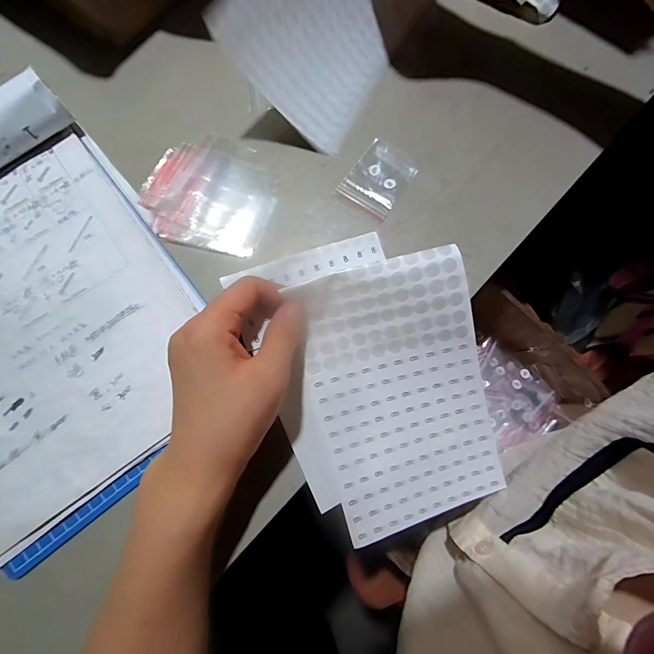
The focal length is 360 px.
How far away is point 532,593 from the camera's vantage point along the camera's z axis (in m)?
0.208

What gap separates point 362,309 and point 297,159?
6.08 inches

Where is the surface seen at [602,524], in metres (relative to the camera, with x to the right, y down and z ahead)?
(0.154, 0.110, 0.202)

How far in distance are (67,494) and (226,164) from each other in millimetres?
276

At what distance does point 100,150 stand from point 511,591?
0.451m

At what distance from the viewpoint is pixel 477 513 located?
27.3 cm

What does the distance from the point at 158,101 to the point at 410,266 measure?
284mm

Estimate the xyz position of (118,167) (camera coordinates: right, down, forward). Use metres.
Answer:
(-0.181, -0.138, 0.315)

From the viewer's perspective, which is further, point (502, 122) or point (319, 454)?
point (502, 122)

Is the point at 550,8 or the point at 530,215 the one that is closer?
the point at 530,215

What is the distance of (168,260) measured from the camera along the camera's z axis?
292mm

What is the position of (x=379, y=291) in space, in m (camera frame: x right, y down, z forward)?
(0.036, -0.025, 0.253)

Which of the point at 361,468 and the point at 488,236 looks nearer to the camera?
the point at 361,468

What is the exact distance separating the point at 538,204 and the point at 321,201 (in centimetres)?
18.3

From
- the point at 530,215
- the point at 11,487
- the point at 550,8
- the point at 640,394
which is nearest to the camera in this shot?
the point at 640,394

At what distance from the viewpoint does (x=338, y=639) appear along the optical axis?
910 mm

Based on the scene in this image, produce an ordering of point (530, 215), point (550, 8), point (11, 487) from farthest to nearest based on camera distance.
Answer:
point (550, 8), point (530, 215), point (11, 487)

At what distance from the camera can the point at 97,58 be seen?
345mm

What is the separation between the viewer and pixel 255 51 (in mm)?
278

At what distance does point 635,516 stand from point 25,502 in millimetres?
366

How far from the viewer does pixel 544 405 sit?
39.2 centimetres

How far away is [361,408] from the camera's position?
26.6 centimetres

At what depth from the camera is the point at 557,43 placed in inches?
13.68
